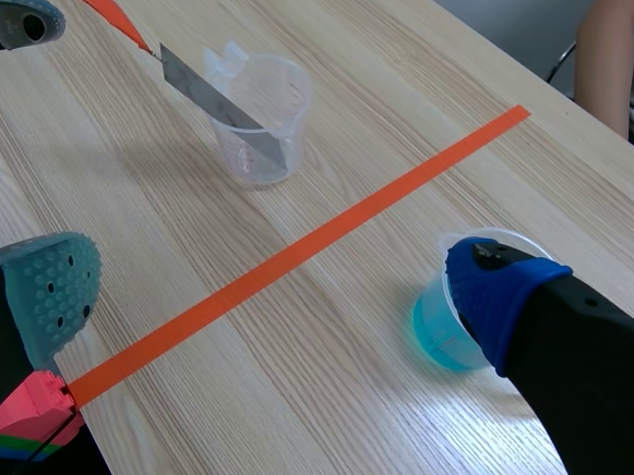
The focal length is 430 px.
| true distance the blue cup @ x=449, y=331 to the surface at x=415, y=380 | 0.065 m. |
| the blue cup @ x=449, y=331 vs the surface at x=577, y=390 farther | The blue cup @ x=449, y=331. |
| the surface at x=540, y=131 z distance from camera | 0.482 m. |
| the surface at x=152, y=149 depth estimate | 0.420 m. |
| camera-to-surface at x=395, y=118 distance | 0.472 m. |
